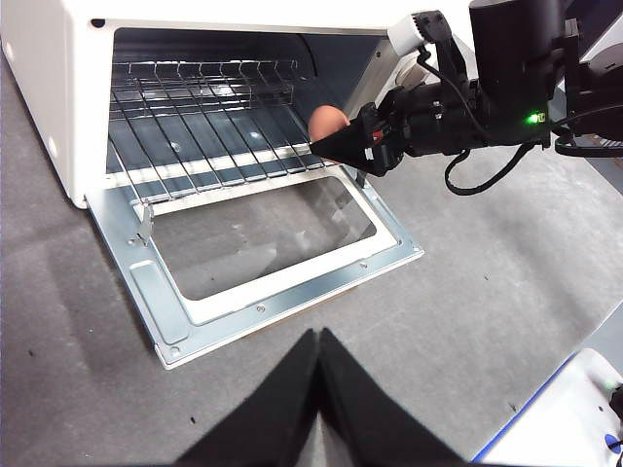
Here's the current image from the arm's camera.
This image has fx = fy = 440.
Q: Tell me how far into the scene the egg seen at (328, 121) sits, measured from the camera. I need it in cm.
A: 45.0 cm
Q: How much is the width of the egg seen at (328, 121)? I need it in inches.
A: 1.6 in
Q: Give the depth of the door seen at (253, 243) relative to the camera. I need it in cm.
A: 45.3 cm
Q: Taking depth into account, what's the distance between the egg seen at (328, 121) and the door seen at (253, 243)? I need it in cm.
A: 14.7 cm
